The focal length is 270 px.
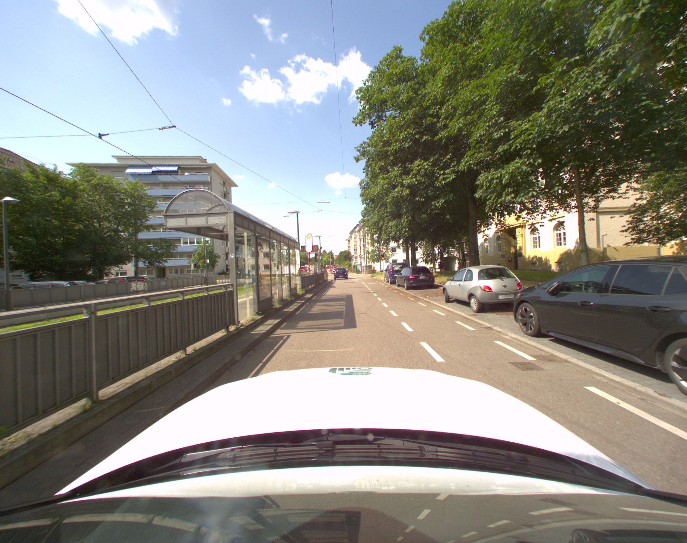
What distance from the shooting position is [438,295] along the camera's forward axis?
43.1 feet

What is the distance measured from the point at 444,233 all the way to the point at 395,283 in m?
6.65

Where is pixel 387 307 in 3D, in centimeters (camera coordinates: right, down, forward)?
(169, 133, 1018)

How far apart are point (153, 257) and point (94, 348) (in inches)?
1291

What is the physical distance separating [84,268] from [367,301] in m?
31.0

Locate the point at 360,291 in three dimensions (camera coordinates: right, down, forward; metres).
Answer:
(1.14, 1.24, 17.40)

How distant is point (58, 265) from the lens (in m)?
23.9

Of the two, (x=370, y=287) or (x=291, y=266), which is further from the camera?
(x=370, y=287)

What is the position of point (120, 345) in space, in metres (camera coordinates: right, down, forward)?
(-2.43, 0.79, 2.96)

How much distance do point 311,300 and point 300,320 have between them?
4854 millimetres

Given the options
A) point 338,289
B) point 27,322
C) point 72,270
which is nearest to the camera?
point 27,322

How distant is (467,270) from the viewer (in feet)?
30.1

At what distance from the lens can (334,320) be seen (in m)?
7.71

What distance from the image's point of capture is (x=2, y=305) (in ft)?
36.0

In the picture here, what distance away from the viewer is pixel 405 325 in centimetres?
683

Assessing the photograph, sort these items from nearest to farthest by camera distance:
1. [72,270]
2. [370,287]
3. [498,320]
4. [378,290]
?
[498,320] < [378,290] < [370,287] < [72,270]

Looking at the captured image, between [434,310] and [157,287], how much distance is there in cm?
1990

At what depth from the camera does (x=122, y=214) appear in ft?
97.1

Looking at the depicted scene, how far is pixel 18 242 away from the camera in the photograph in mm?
20134

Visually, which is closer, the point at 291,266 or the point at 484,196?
the point at 484,196

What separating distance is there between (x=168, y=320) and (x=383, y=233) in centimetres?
2254

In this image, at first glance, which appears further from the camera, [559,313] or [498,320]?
[498,320]

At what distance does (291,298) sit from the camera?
11250 mm
